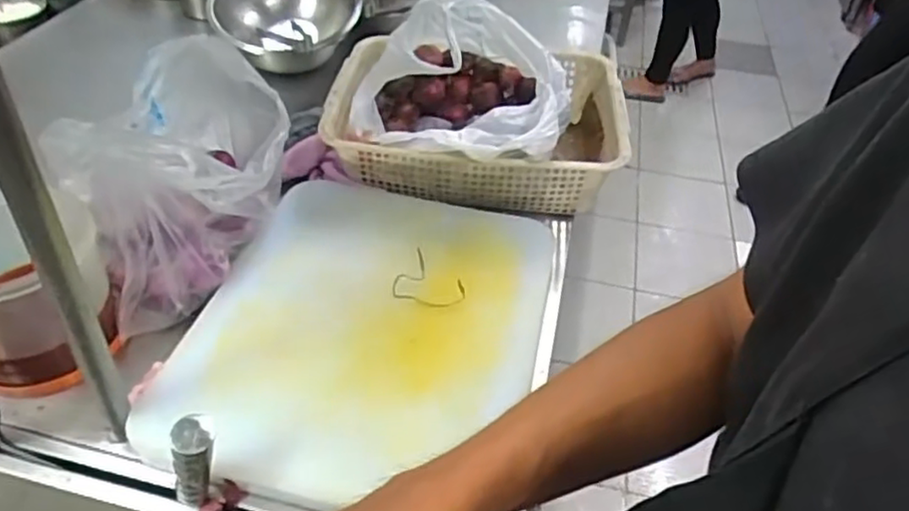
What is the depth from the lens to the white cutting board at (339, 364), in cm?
71.1
